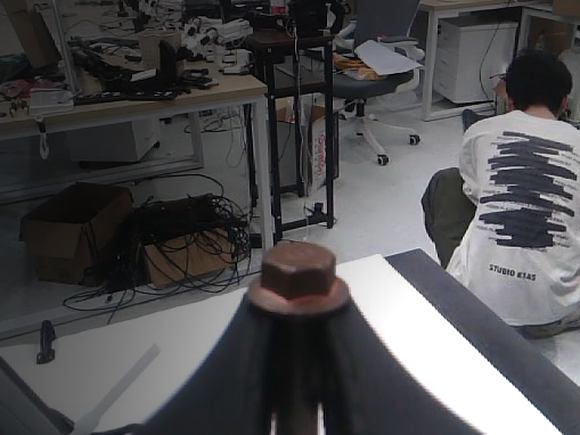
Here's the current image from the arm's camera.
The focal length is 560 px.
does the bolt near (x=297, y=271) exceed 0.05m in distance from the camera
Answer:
Yes
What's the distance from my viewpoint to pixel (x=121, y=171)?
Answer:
The depth of pixel (x=121, y=171) is 3.02m.
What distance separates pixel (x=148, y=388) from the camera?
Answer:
The distance between the lens and pixel (x=148, y=388) is 0.69m.
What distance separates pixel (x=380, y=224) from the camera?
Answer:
Along the camera's viewing axis, pixel (x=380, y=224) is 2.41m out.
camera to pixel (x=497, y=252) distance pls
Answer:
The camera is separated from pixel (x=497, y=252) by 1.45m.
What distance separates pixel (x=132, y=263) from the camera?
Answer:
The z-distance from the camera to pixel (x=132, y=263) is 2.05m.
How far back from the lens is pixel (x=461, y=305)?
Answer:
The distance from the camera to pixel (x=461, y=305) is 0.80m.
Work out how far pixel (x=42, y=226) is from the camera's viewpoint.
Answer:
The distance from the camera to pixel (x=42, y=226) comes out to 2.05m.
